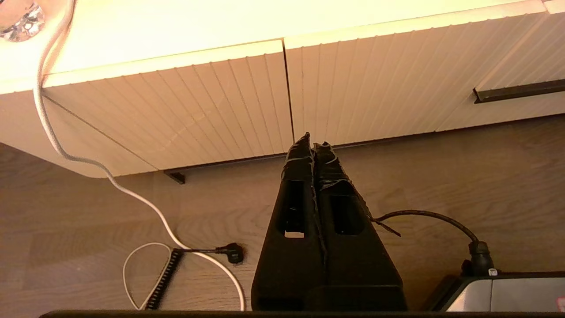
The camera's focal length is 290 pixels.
The estimated depth of the surface at (30, 119) from the camera is 41.8 centimetres.
From the viewpoint of this photo, the surface at (187, 35) is 35.6 centimetres away.
The estimated depth of the surface at (94, 24) from the camera is 37.4 centimetres.
Relative to the camera, the surface at (301, 37) sits at a depth of 34.2 centimetres.
